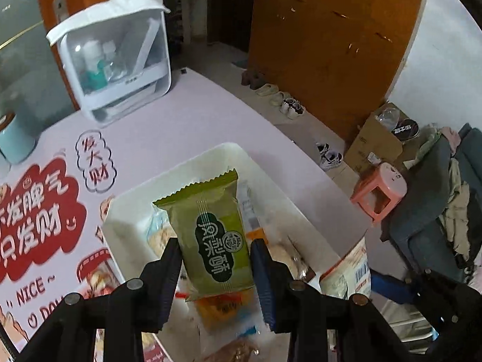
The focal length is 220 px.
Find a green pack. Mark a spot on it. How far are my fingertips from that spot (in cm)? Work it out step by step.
Where the fingertips would meet: at (212, 246), depth ≈ 13.1 cm
Green pack: at (203, 212), depth ≈ 11.4 cm
Ahead = object depth - fingertip depth = 11.4 - 13.1 = -1.7 cm
Right of the fingertips ≈ -0.5 cm
Down from the fingertips ≈ -2.3 cm
Total distance = sqrt(ahead^2 + right^2 + down^2) = sqrt((-1.7)^2 + (-0.5)^2 + (-2.3)^2) = 2.9 cm
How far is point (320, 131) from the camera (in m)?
1.575
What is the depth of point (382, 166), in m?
1.025
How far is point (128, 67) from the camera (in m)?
0.432
